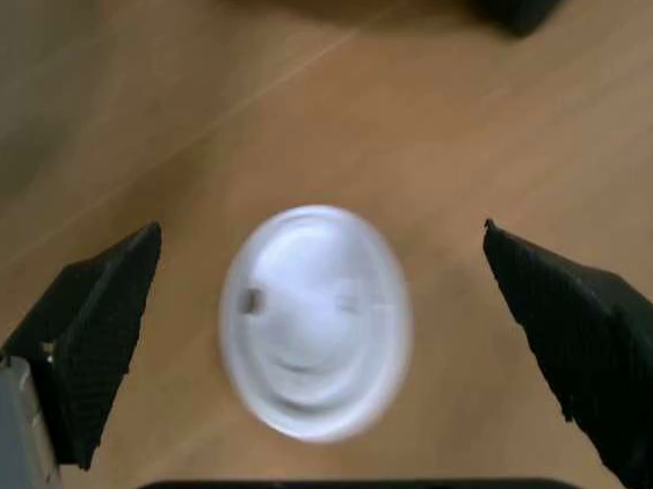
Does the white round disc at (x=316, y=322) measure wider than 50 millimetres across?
Yes

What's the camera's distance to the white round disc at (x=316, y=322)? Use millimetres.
201 millimetres

